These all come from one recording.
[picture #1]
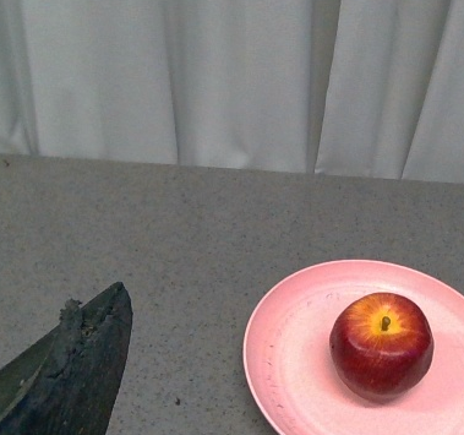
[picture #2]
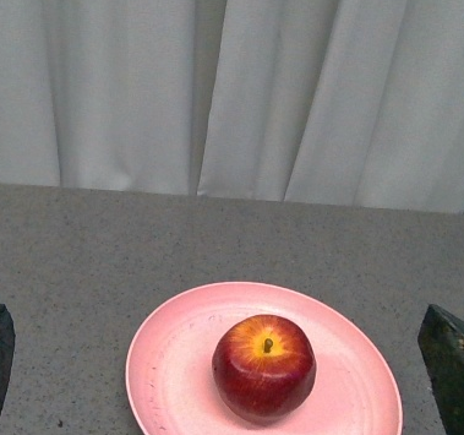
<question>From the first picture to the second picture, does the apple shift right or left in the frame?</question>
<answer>left</answer>
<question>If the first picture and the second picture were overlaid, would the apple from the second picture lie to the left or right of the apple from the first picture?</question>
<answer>left</answer>
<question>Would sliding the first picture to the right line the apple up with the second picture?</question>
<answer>no</answer>
